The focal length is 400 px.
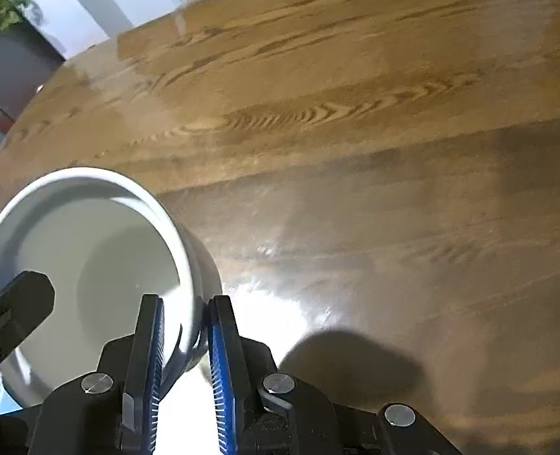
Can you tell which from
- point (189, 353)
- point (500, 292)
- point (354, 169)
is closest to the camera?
point (189, 353)

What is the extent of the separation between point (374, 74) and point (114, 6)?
1.305 metres

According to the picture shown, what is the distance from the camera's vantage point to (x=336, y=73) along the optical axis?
14.10 inches

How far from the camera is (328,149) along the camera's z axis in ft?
1.065

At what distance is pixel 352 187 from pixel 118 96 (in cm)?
33.0

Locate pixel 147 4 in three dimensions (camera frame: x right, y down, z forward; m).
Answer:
(-0.457, -0.830, 1.259)

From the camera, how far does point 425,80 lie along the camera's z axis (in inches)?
12.74

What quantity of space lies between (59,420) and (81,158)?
0.430 meters

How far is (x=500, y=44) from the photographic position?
1.028ft

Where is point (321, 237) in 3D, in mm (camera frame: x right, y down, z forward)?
(31, 7, 294)

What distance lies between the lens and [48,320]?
0.144m

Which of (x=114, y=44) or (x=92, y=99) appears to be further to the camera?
(x=114, y=44)

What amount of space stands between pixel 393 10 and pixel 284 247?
0.281 m

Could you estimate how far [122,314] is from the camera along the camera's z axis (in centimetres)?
16.1

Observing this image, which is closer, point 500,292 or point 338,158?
point 500,292

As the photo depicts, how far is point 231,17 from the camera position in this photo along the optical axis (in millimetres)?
453

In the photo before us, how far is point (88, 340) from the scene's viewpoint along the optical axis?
0.505ft

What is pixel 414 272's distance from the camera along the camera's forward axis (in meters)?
0.261

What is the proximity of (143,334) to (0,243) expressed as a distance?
0.073m

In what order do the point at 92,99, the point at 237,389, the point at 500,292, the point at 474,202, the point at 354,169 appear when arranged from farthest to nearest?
the point at 92,99 > the point at 354,169 > the point at 474,202 > the point at 500,292 > the point at 237,389

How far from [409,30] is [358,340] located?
0.295 m

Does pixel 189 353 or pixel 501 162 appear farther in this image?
pixel 501 162

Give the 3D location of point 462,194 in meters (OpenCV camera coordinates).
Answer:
(0.136, -0.022, 0.273)
